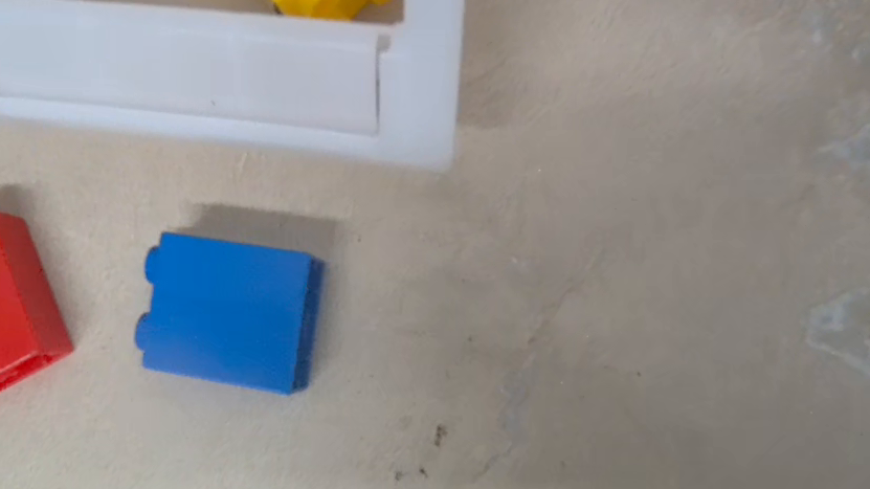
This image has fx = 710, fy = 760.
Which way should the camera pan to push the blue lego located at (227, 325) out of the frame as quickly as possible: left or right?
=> Right
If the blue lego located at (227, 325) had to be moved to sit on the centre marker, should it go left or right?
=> Right
